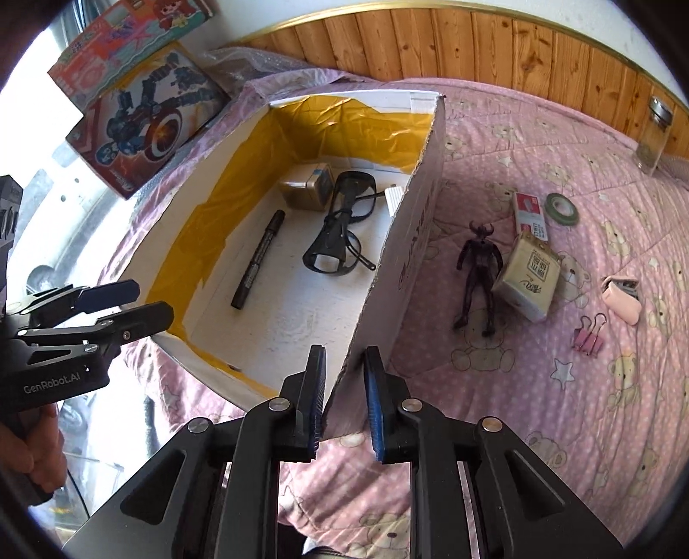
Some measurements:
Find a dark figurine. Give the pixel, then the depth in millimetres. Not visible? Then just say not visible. (478, 271), 226 mm
